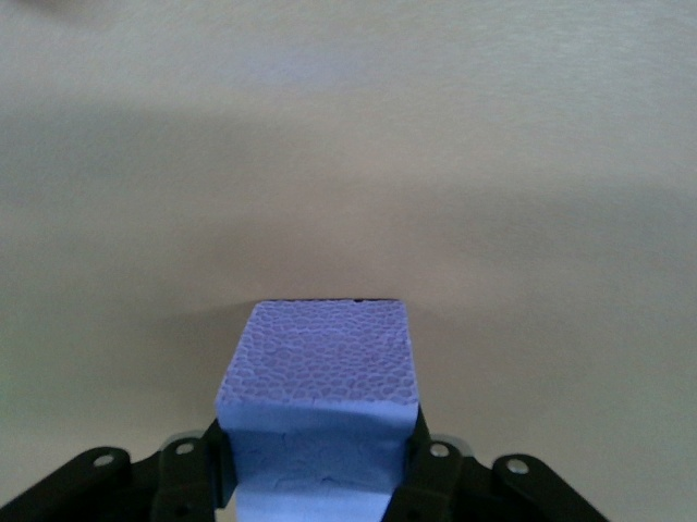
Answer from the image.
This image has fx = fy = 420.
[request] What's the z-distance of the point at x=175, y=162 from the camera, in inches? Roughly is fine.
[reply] 6 in
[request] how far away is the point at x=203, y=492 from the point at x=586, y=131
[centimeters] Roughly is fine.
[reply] 15 cm
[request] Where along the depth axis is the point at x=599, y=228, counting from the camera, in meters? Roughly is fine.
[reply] 0.15 m
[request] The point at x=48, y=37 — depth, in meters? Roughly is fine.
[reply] 0.13 m
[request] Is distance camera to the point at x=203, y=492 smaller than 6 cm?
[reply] No
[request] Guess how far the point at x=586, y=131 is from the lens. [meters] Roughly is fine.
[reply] 0.14 m
